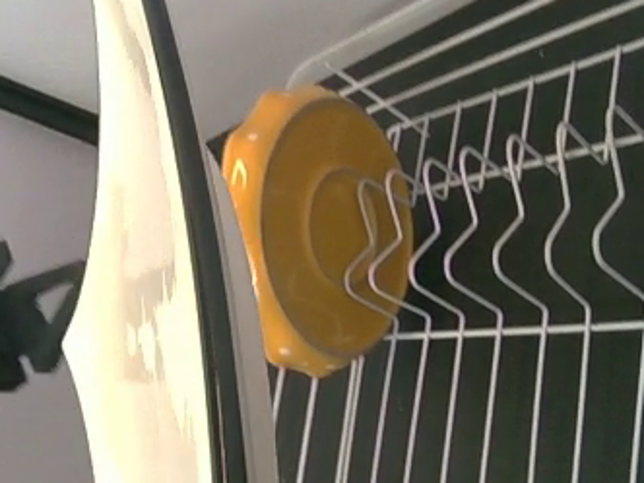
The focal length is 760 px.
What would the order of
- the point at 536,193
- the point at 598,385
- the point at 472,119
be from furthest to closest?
the point at 472,119 → the point at 536,193 → the point at 598,385

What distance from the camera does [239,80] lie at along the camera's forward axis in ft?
2.627

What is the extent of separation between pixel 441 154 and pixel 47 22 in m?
0.409

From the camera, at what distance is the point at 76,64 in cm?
80.6

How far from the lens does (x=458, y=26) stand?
25.05 inches

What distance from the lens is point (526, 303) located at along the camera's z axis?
499 mm

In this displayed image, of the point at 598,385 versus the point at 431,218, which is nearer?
the point at 598,385

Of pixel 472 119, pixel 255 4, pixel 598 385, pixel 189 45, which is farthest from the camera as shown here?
pixel 189 45

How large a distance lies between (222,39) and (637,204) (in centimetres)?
41.9

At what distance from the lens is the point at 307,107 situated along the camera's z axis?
48.7 cm

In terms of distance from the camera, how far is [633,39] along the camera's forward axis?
1.663ft

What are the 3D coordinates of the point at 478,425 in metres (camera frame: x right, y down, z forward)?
(0.100, 0.119, 0.499)

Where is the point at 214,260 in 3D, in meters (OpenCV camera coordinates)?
(-0.015, 0.003, 0.102)

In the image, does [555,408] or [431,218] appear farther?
[431,218]

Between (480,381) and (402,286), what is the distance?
0.087 m

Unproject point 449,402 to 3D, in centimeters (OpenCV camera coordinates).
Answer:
(8.5, 11.0, 52.3)

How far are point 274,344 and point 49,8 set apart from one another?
439mm

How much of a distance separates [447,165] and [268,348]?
0.216m

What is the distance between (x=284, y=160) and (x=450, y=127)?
0.187m

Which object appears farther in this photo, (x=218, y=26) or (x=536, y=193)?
(x=218, y=26)

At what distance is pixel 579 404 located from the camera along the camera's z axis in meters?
0.450

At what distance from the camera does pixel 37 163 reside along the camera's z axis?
0.885m

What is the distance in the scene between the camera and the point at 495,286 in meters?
0.523
